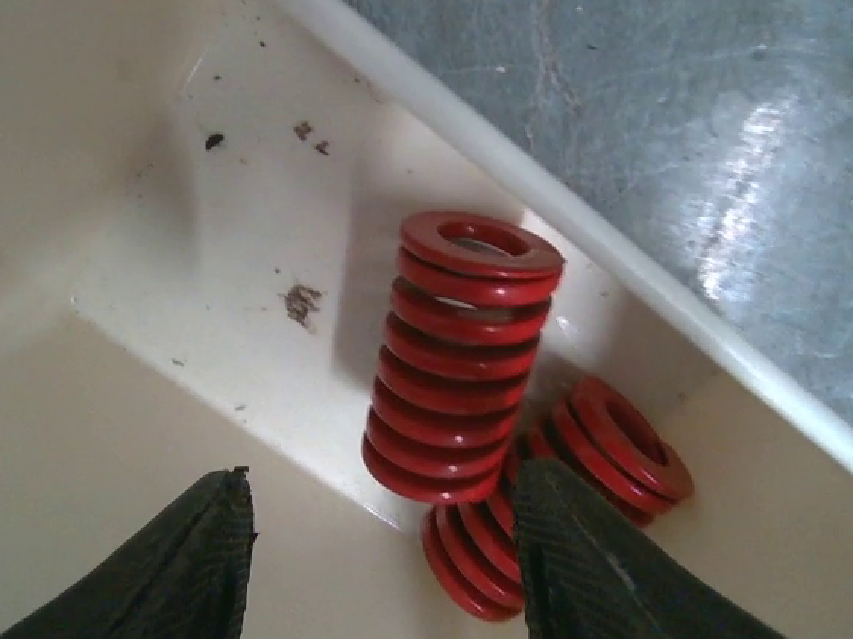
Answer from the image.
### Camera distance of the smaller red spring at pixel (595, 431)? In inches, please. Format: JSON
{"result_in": 4.4}

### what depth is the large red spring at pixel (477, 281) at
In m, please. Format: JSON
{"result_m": 0.097}

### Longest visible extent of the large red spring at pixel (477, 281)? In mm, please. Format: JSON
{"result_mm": 55}

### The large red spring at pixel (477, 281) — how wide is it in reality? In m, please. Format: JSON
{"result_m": 0.026}

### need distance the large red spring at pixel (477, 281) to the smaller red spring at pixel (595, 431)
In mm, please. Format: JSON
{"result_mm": 40}

